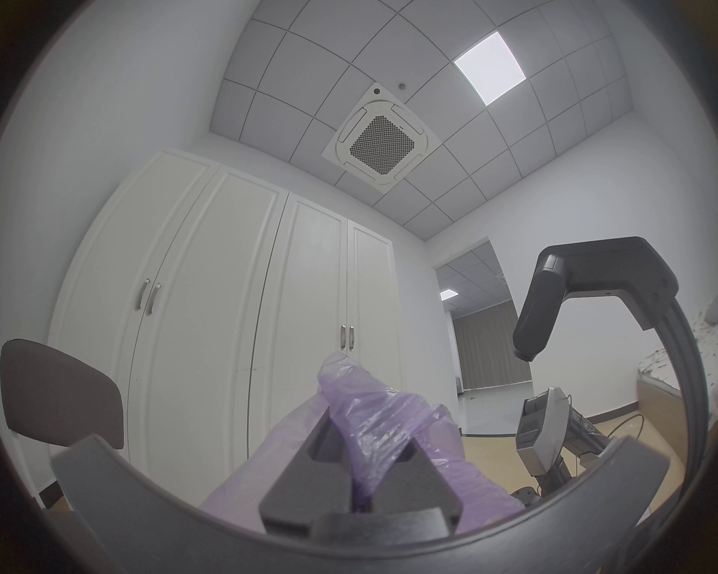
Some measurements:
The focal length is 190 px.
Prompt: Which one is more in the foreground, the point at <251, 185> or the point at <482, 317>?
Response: The point at <251, 185>

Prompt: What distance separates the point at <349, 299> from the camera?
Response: About 0.97 m

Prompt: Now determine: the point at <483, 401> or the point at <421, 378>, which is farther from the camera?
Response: The point at <483, 401>

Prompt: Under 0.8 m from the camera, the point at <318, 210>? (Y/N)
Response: N

